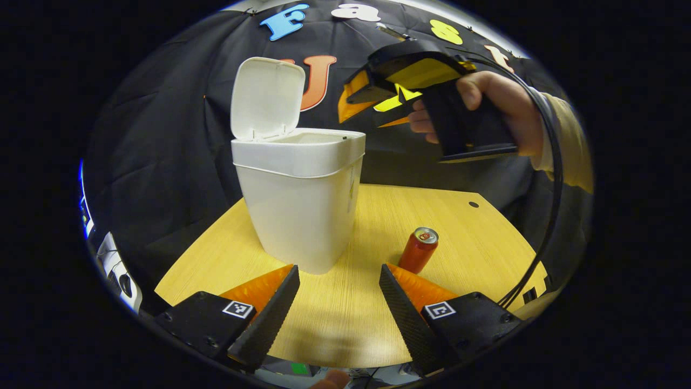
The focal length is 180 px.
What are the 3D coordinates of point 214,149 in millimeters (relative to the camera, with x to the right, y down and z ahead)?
(-569, -244, 572)

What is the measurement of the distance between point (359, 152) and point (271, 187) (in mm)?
161

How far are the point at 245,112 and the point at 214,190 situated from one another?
0.592 metres

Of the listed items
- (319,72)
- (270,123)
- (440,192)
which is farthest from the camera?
(440,192)

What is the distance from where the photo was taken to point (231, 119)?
207 mm

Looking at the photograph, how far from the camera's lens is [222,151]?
58.2cm

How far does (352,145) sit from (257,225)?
23.7 cm

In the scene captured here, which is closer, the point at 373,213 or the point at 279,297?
the point at 279,297

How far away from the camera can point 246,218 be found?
45.0 cm

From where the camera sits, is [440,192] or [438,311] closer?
[438,311]

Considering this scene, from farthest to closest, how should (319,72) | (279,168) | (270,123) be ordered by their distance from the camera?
(319,72) > (270,123) > (279,168)

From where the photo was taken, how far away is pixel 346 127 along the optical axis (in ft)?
1.809

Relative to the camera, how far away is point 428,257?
0.957 feet

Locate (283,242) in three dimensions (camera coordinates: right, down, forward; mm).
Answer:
(-112, 91, 293)

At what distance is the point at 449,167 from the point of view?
623mm

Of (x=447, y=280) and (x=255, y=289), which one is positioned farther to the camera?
(x=447, y=280)

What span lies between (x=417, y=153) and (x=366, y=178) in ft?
0.767

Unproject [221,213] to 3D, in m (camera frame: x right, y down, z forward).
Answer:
(-0.590, 0.080, 0.672)

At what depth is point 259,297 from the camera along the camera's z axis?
0.273 feet

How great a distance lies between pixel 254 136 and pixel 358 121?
0.387 m

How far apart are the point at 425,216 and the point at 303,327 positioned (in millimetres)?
497

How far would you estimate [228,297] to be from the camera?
74 mm

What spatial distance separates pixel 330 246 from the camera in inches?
11.40
